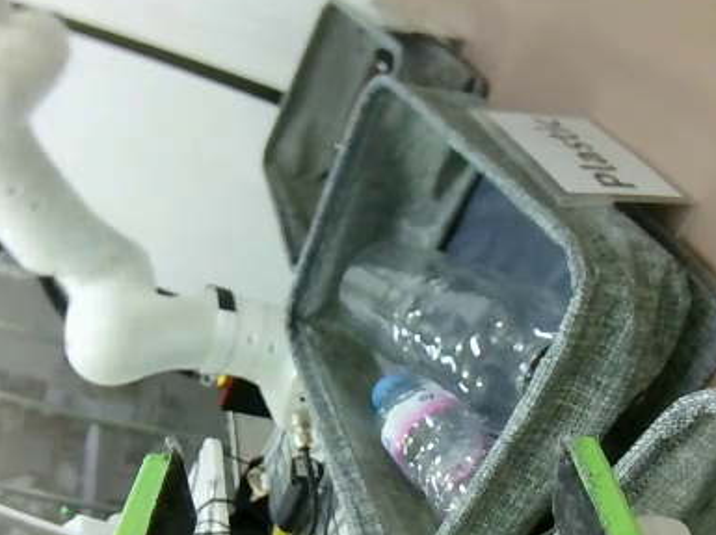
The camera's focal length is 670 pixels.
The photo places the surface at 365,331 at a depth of 47 centimetres.
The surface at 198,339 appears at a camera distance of 84 centimetres.
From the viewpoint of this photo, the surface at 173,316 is 82 centimetres away.
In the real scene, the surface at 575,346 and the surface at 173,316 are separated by 65 centimetres, point to point.
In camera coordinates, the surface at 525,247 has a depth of 44 centimetres.
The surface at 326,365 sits 51 centimetres from the camera.
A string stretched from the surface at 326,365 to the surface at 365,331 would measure 6 centimetres.
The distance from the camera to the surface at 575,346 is 25 centimetres.
